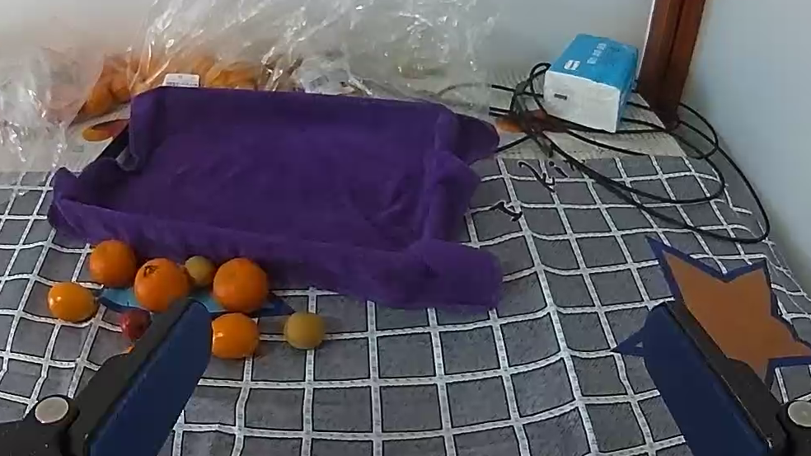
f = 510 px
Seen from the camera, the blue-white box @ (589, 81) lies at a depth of 53 cm.
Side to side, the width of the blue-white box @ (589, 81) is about 9 cm.
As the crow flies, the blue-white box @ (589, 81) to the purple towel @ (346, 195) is 28 cm.
